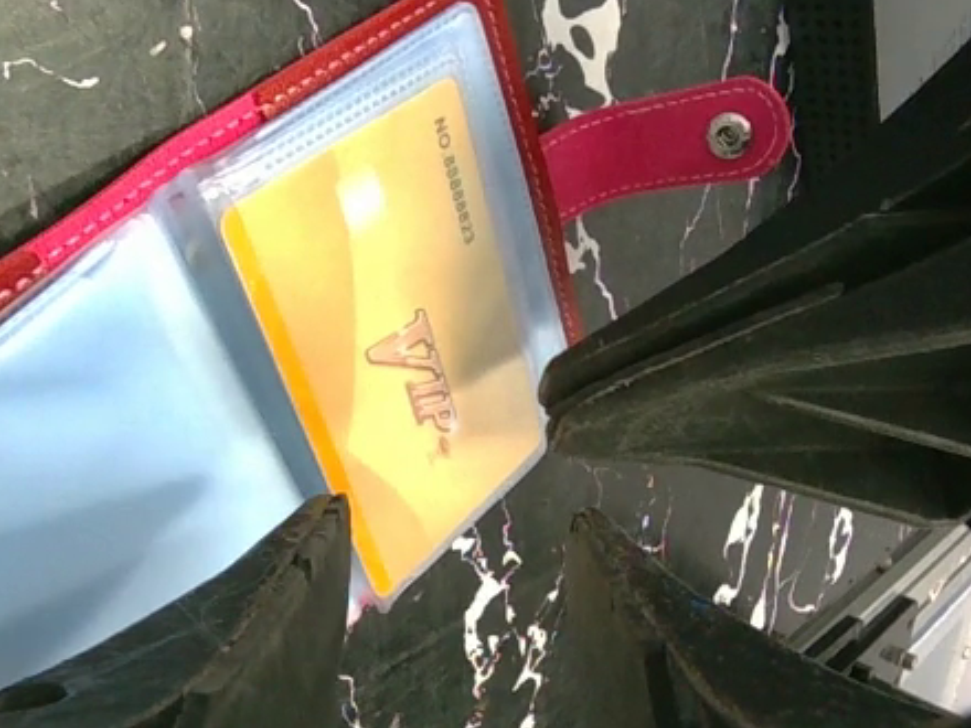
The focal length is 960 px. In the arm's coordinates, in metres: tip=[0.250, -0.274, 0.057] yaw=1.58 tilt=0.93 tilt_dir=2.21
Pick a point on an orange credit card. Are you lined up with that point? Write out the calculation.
Orange credit card: pixel (358, 237)
Going straight down, the gripper lands at: (324, 464)
Offset right in the picture ≈ 0.010 m
Offset up in the picture ≈ 0.039 m
Picture right, in the arm's axes = (cos(yaw), sin(yaw)) = (cos(1.58), sin(1.58)) = (-0.009, 1.000)
Picture up, in the arm's axes = (-sin(yaw), cos(yaw)) = (-1.000, -0.009)
Move = offset right × picture right + offset up × picture up = 0.010 × (-0.009, 1.000) + 0.039 × (-1.000, -0.009) = (-0.039, 0.010) m
Target = tip + move = (0.250, -0.274) + (-0.039, 0.010) = (0.211, -0.264) m
Distance to move = √((-0.039)² + 0.010²) = 0.040 m
Lined up (within 0.02 m)? 0.040 ≥ 0.02, so no
